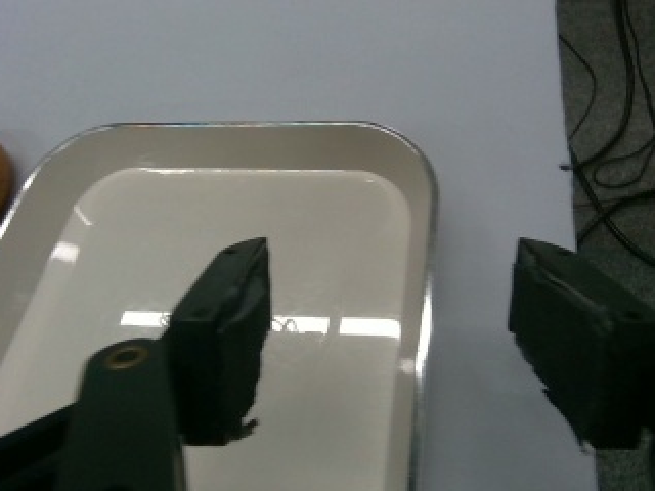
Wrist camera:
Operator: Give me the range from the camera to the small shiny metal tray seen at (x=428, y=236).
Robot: 13.2 cm
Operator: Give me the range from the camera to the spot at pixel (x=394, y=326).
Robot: 13.7 cm
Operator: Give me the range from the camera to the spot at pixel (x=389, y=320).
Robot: 13.8 cm
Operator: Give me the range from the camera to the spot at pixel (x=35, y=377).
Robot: 15.6 cm
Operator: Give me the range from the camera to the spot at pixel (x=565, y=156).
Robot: 15.0 cm
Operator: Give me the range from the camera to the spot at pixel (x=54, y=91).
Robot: 22.1 cm
